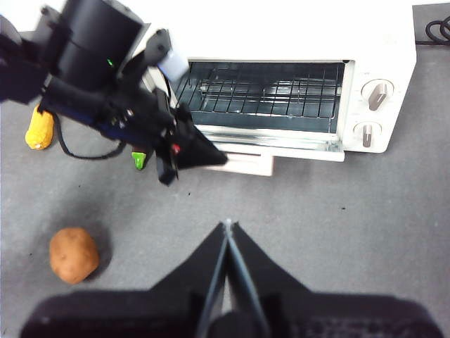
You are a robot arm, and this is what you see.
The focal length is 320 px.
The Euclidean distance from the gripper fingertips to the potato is 0.405 m.
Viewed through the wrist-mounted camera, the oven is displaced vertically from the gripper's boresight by 0.090 m up.
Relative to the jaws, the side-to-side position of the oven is 0.084 m right.
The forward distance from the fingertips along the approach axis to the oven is 0.344 m.
